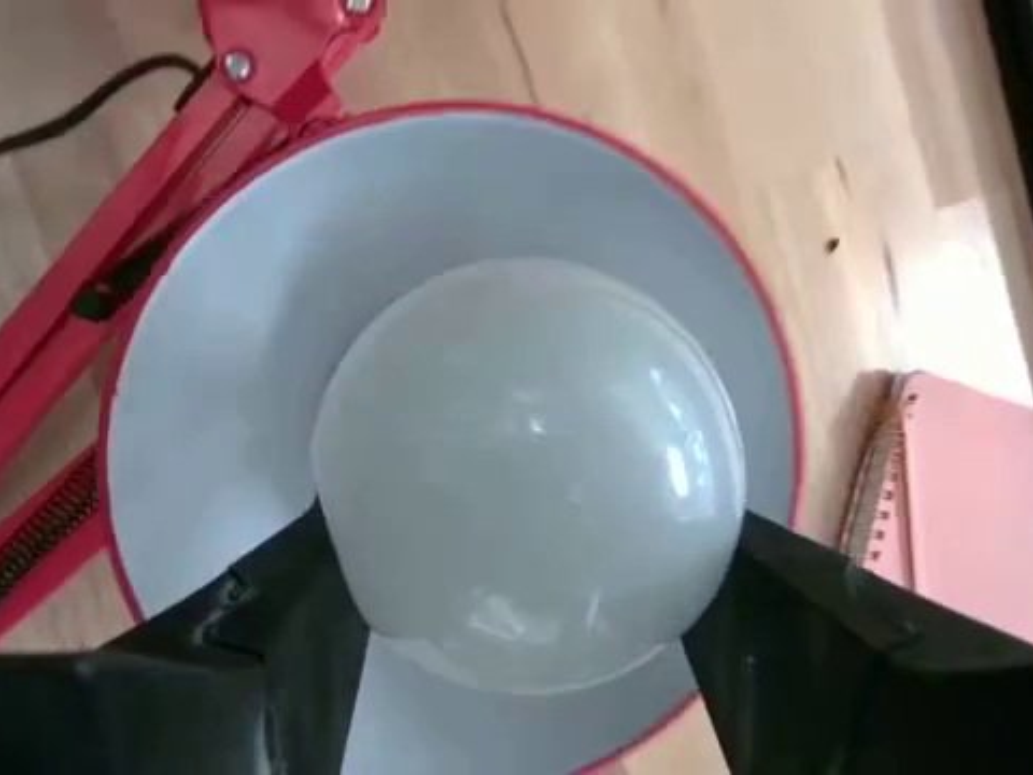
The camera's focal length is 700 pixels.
Quick check: the white lightbulb wider than 100mm? Answer: No
Estimate the distance from the camera to the white lightbulb. Answer: 77mm
